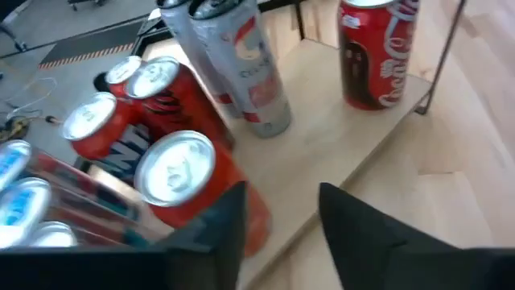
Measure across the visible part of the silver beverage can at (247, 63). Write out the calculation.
Actual size ≈ 5.0 cm
Edges: (220, 72), (272, 55)
Apparent size = √((272 - 220)² + (72 - 55)²) = 55 px
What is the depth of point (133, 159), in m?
0.242
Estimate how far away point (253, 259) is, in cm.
24.1
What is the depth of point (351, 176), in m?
0.261
